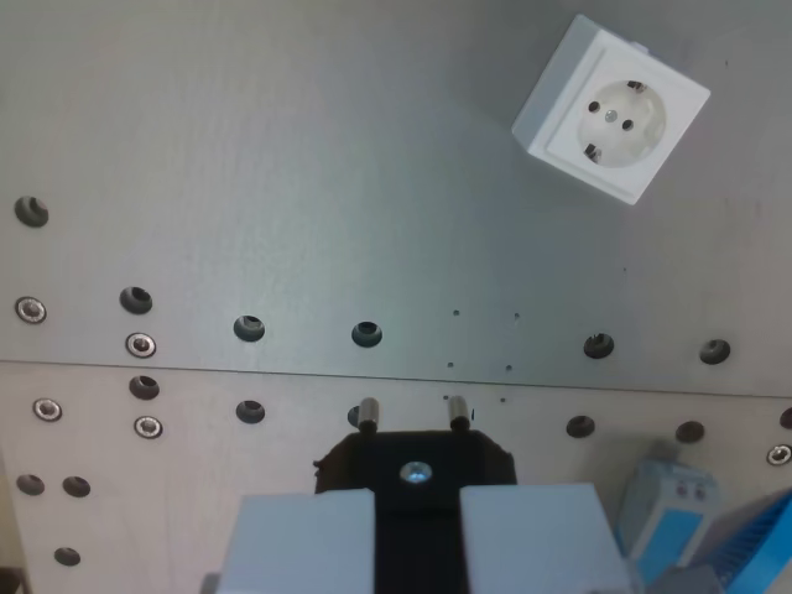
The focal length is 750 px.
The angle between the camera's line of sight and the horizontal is 63°.
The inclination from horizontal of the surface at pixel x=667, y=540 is 3°.
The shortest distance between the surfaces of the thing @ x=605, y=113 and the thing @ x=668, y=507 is 19 cm.
